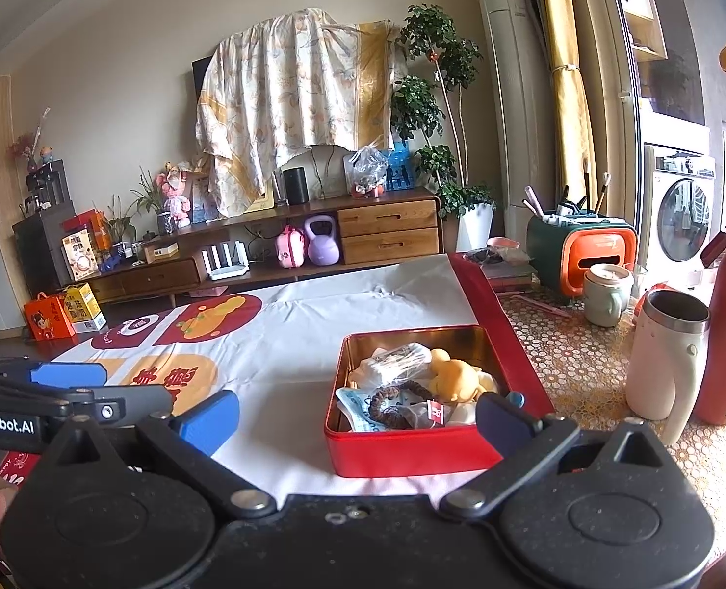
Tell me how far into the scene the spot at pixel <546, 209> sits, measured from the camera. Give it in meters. 1.70
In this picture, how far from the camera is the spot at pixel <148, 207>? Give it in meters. 2.04
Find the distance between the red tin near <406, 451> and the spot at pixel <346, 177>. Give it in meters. 1.97
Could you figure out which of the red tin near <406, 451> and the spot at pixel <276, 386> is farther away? spot at pixel <276, 386>
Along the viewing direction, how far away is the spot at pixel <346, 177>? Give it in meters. 2.09
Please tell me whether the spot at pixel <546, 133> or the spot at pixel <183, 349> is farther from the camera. spot at pixel <546, 133>
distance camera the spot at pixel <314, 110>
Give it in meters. 1.83
